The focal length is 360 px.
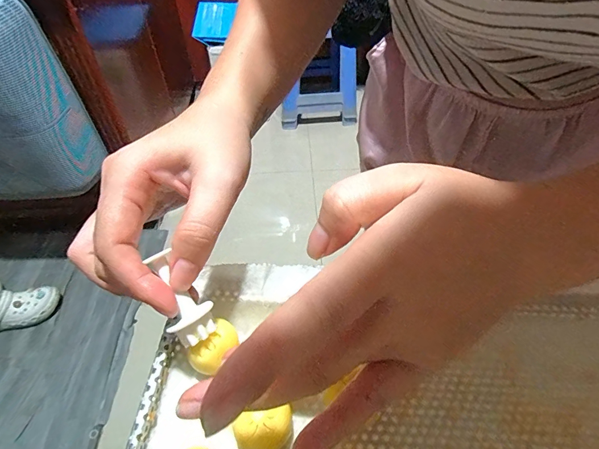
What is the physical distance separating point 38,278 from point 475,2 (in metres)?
1.420

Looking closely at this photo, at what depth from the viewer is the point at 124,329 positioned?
3.528 feet

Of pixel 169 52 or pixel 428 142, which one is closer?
pixel 428 142

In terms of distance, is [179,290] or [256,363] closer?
[256,363]

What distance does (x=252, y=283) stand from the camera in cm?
21.7

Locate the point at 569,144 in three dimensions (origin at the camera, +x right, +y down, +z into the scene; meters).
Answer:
(0.281, -0.084, 0.383)

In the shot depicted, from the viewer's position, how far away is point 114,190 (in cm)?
17.3

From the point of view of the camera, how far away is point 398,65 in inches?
16.77

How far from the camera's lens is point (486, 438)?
0.177 m

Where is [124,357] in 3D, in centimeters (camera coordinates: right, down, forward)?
(-49.2, 37.5, 101.3)

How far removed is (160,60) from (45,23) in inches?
35.75

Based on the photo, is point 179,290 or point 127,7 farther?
point 127,7

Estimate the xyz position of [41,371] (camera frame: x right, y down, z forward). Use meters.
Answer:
(-0.722, 0.412, 1.001)

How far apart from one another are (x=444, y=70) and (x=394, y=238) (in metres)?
0.300

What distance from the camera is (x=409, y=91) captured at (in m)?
0.428

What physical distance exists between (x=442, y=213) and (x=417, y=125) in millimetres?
333

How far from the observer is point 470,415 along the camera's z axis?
184 mm

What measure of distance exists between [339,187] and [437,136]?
0.329m

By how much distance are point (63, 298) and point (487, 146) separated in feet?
4.094

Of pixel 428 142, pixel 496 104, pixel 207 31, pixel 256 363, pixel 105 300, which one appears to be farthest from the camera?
pixel 207 31

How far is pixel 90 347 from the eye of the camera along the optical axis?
1.049m

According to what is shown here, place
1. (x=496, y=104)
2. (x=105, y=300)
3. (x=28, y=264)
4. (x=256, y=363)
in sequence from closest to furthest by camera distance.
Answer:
(x=256, y=363), (x=496, y=104), (x=105, y=300), (x=28, y=264)

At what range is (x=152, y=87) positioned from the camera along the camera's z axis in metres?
1.651
